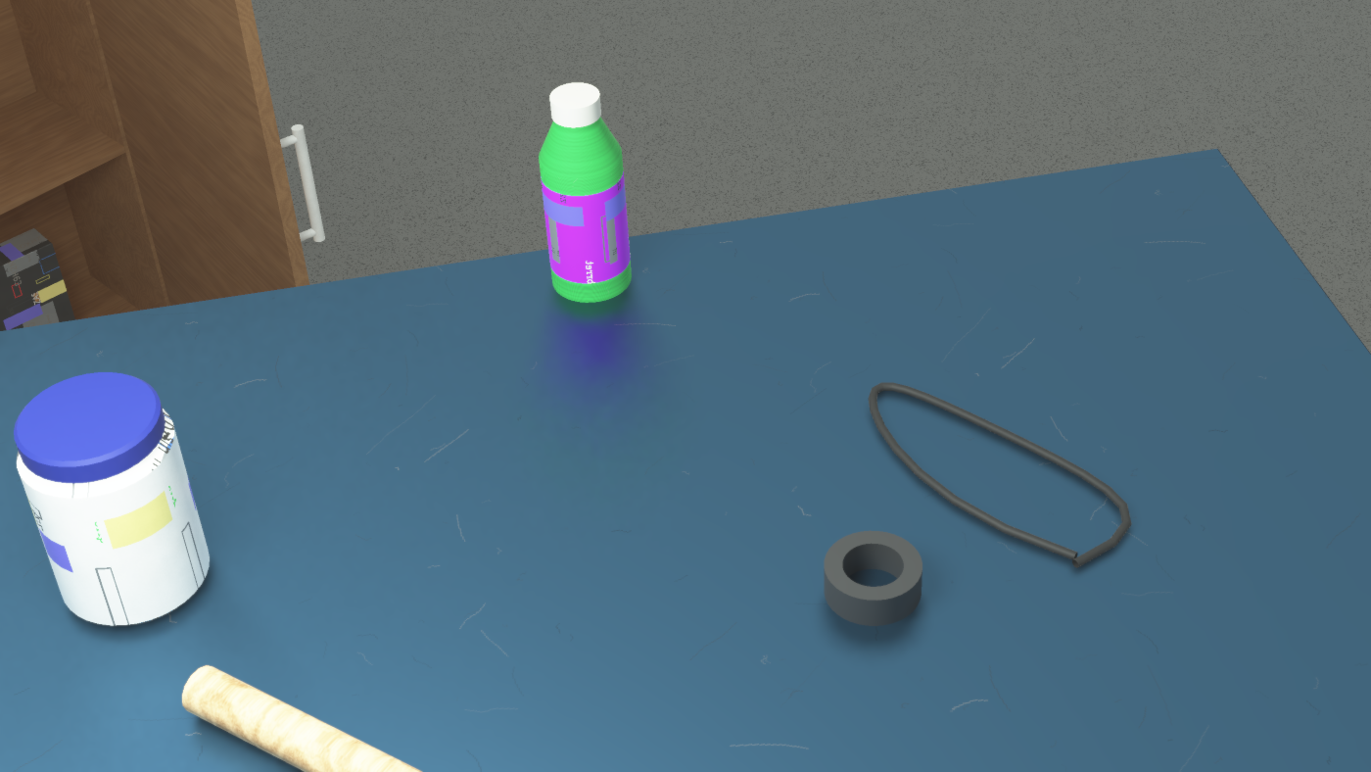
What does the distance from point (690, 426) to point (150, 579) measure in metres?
0.32

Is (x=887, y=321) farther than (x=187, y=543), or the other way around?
(x=887, y=321)

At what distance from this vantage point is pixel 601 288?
4.112ft

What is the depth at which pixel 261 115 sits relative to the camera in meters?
1.75

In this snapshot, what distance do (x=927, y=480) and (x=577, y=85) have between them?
321 millimetres

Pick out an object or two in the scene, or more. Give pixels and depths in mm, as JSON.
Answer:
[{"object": "bottle", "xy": [584, 199], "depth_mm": 1209}]

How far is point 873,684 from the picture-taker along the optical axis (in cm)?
100.3

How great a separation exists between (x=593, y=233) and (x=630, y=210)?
1.73 meters

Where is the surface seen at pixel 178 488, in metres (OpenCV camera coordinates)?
(-0.263, 0.053, 1.032)

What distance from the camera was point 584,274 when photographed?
1.25 m

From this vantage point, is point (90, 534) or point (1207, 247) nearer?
point (90, 534)

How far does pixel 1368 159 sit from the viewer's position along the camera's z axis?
2960mm

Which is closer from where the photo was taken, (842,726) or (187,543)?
(842,726)

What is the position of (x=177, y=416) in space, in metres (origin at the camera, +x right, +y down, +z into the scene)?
(-0.303, 0.018, 1.190)

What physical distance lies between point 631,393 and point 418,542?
0.17 metres

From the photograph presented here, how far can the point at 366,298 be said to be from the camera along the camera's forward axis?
4.177 feet

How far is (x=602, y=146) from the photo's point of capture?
1.20m

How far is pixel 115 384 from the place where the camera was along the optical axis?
1028mm
